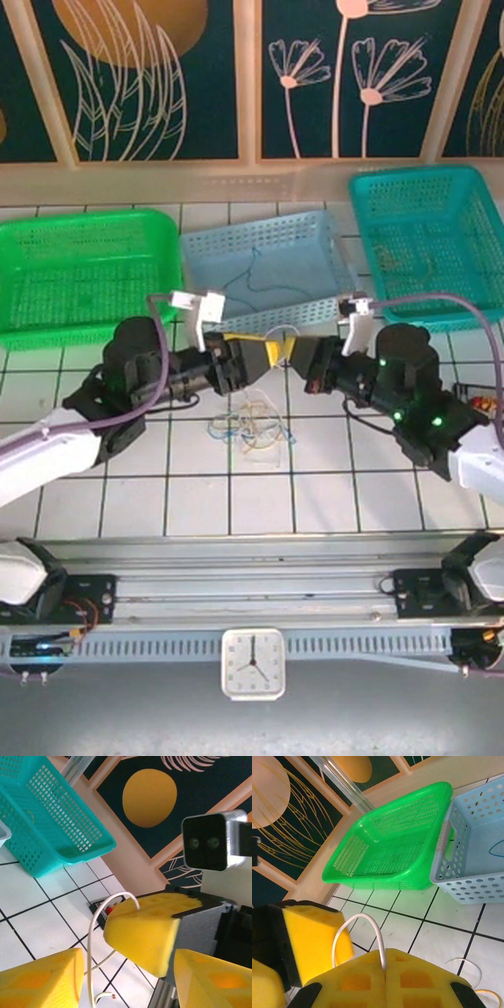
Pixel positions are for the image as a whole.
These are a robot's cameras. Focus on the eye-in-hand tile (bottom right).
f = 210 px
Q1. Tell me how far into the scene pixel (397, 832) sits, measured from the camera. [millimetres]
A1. 630 mm from the camera.

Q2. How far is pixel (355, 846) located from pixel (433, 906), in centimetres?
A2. Close to 37.6 cm.

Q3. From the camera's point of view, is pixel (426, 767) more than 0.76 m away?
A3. No

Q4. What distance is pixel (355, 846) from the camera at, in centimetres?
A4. 68.1 cm or so.

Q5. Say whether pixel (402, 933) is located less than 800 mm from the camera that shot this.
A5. Yes

